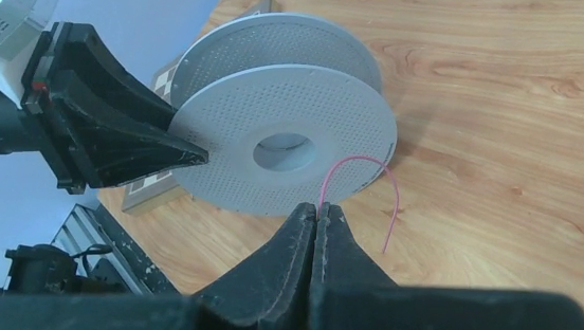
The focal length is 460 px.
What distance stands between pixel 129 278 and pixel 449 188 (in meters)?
0.476

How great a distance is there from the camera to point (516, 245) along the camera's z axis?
0.334 metres

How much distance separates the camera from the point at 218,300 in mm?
73

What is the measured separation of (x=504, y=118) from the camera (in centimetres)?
38.6

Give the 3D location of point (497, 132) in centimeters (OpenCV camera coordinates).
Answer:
(18.1, -2.8, 38.5)

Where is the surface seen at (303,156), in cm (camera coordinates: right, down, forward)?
(1.1, -0.8, 40.4)

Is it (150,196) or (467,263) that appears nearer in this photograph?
(467,263)

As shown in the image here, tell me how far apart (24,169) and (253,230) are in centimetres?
49.9

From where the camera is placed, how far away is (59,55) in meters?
0.302

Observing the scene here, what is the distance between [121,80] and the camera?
33.5cm

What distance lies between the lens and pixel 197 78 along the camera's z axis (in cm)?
39.0

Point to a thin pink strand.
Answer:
(366, 158)

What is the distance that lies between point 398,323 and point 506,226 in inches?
13.98

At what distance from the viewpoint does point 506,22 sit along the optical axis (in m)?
0.427

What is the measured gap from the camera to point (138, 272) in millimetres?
686

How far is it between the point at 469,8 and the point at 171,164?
34.5cm

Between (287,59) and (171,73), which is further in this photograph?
(171,73)

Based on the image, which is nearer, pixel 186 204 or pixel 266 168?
pixel 266 168
